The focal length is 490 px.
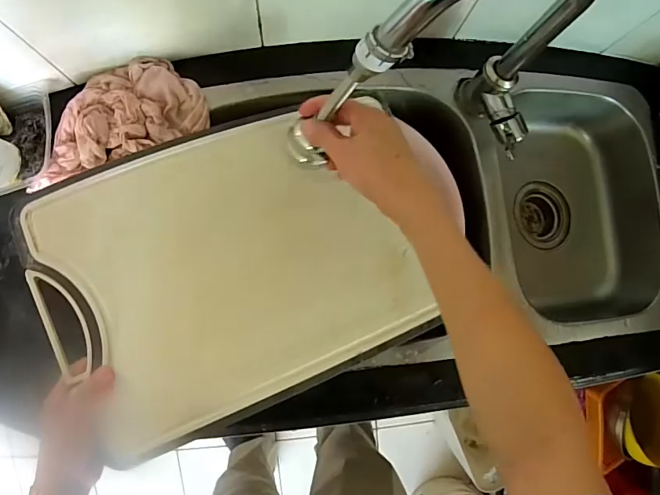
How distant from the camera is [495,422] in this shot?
346mm

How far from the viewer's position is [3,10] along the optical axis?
36.6 centimetres

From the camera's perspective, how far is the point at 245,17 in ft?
1.659

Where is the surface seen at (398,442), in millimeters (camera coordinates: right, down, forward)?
(227, 602, 1426)

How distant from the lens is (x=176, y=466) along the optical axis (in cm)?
129.7

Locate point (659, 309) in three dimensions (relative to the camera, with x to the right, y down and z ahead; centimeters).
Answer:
(50.4, 6.3, 60.6)

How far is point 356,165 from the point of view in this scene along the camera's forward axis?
0.427 meters

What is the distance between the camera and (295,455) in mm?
1263

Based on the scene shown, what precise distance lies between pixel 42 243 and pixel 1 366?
9.80 inches

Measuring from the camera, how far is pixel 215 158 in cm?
48.9

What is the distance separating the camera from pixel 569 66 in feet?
2.181

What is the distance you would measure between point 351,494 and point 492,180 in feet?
1.546

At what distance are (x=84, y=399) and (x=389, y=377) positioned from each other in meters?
0.347

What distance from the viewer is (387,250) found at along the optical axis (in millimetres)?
539

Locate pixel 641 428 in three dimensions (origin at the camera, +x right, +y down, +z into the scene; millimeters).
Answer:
(742, 366, 897)
